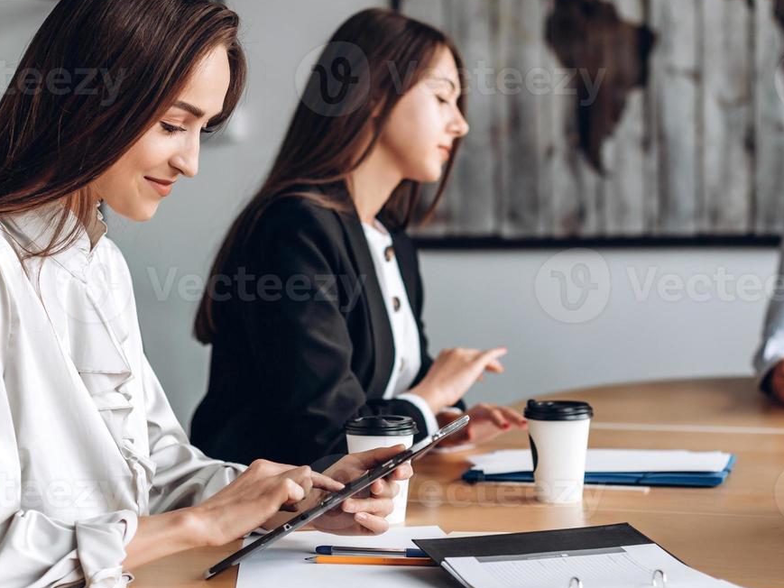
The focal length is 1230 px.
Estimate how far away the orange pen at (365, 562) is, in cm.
121.6
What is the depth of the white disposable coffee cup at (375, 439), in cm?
140.3
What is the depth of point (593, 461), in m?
1.711
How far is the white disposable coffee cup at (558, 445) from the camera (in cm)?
148.2
